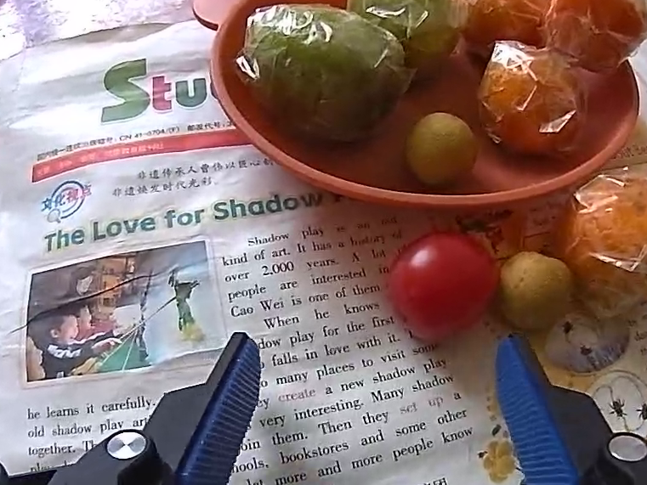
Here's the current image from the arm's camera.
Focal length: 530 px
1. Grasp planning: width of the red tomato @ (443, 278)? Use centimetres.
~3 cm
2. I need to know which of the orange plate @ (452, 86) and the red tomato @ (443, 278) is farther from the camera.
the orange plate
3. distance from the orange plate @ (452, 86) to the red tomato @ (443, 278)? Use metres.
~0.09 m
